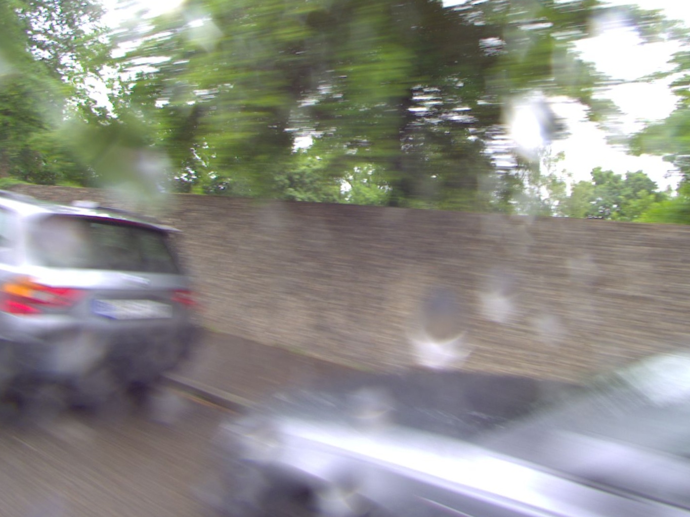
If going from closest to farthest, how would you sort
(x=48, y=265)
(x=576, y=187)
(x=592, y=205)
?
1. (x=48, y=265)
2. (x=576, y=187)
3. (x=592, y=205)

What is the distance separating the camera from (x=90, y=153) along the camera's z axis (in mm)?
12595

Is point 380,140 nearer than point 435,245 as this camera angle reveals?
Yes

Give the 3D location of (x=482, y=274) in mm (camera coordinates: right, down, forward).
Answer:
(1645, 176, 5841)

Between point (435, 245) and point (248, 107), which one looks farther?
point (435, 245)

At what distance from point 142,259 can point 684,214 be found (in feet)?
39.9

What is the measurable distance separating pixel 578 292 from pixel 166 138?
599cm

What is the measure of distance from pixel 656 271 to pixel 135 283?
4.82 m

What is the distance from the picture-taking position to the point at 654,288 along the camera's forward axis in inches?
191

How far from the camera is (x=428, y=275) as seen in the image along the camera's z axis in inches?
245

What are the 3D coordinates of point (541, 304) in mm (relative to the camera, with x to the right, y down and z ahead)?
(2197, 497, 5428)

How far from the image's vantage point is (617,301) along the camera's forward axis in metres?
5.02

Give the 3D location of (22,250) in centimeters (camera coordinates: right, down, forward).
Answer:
(-213, -5, 346)

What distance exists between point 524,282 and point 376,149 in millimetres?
2338

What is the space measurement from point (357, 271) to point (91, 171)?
9.17 meters

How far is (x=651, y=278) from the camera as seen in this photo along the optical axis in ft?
16.0

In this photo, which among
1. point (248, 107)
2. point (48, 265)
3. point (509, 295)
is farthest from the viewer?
point (509, 295)

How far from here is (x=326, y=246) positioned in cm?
721

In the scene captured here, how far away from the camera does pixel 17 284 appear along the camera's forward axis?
3377mm

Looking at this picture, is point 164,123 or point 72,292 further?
point 164,123

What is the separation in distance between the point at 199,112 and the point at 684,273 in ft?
22.4

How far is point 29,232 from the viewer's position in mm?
3657

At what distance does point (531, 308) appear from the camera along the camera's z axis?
548 centimetres
